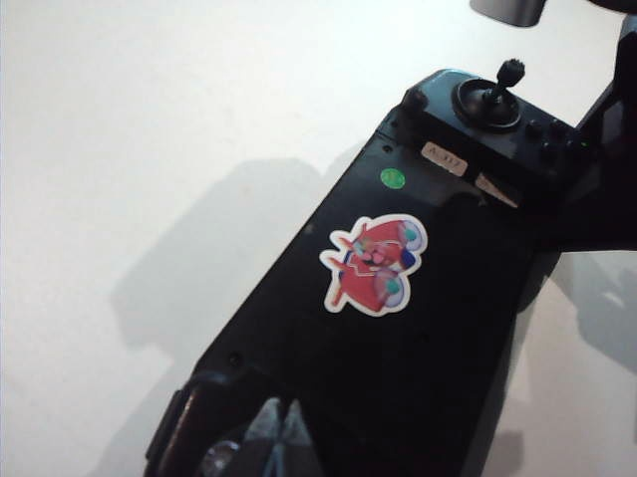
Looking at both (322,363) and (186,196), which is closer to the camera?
(322,363)

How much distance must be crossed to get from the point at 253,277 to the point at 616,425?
0.532ft

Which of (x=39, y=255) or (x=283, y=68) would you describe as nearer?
(x=39, y=255)

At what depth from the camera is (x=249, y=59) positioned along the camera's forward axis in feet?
0.726

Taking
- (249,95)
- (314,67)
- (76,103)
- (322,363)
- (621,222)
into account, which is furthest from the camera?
(314,67)

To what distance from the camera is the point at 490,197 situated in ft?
0.599

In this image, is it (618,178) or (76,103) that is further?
(76,103)

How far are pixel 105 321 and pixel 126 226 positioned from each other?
3.5cm

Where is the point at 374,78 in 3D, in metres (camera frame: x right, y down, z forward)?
(0.030, -0.086, 0.242)

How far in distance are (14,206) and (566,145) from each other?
21.1cm

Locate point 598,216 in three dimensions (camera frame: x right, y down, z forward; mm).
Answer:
(101, -8, 162)

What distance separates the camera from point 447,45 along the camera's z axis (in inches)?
10.79

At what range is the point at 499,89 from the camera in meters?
0.187

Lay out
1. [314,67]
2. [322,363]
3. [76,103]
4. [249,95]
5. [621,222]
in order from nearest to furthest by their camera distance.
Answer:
1. [322,363]
2. [621,222]
3. [76,103]
4. [249,95]
5. [314,67]

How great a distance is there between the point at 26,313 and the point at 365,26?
22.0 cm

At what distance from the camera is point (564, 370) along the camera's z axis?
191 mm

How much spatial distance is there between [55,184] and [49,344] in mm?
58

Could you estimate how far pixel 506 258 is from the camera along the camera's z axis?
0.169 metres

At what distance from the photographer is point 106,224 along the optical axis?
162 millimetres

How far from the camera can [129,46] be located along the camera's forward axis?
0.664 feet

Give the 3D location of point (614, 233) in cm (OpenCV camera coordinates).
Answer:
(10.5, -0.2, 15.9)

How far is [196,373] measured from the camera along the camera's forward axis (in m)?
0.122

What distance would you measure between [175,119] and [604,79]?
0.290m
